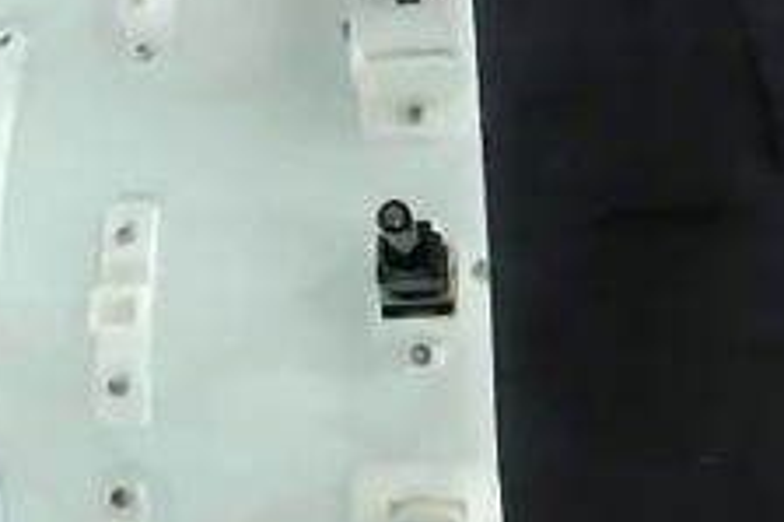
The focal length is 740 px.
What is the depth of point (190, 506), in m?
0.174
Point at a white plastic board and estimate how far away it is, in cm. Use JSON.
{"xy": [264, 50], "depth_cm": 19.0}
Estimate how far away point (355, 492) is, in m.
0.175
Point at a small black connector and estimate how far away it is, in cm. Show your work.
Position in the image: (407, 261)
Endpoints: (416, 218), (416, 317)
Apparent size = 317 - 218 = 99 px
Actual size ≈ 2.2 cm
Distance = focal length · actual size / apparent size = 740 · 2.2 / 99 = 16.4 cm
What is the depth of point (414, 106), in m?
0.183
